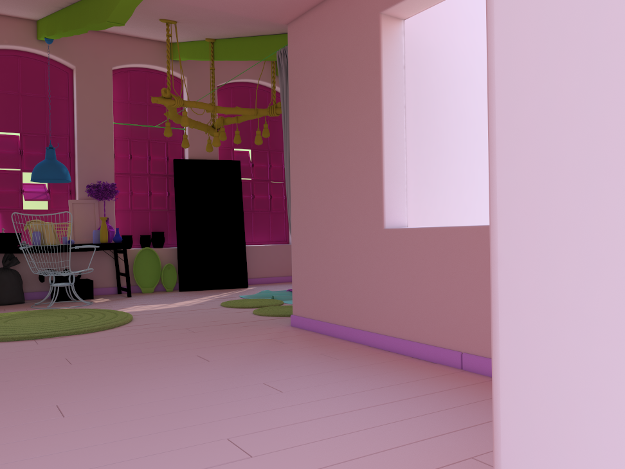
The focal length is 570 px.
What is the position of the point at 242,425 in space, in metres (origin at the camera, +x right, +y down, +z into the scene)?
(-0.33, 0.90, 2.67)

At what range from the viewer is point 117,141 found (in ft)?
30.4

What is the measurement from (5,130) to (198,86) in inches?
122

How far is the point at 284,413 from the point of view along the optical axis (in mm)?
2844

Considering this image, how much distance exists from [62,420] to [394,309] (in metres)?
2.38

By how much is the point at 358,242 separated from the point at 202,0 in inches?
98.2

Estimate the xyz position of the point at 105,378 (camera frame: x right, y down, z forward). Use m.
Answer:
(-1.32, 0.91, 3.61)

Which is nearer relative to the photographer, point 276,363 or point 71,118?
point 276,363

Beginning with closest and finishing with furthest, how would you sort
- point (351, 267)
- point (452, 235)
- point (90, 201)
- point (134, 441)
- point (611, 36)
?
point (611, 36), point (134, 441), point (452, 235), point (351, 267), point (90, 201)

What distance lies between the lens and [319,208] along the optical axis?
5103 mm

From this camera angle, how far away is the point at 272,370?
3761 millimetres

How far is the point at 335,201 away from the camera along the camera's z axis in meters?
4.89

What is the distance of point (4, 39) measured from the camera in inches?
324

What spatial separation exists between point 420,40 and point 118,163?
6.14m

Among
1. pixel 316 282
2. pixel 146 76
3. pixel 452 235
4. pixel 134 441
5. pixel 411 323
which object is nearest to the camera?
pixel 134 441

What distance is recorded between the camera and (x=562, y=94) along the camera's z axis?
63cm

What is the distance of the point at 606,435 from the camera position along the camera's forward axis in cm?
59

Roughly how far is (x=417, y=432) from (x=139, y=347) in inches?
109

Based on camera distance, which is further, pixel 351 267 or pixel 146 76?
pixel 146 76

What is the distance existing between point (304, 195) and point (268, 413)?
2.78 meters

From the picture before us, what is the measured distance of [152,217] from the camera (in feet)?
31.4

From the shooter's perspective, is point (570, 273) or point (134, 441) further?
point (134, 441)

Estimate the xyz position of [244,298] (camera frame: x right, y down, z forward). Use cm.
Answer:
(-98, 91, 812)
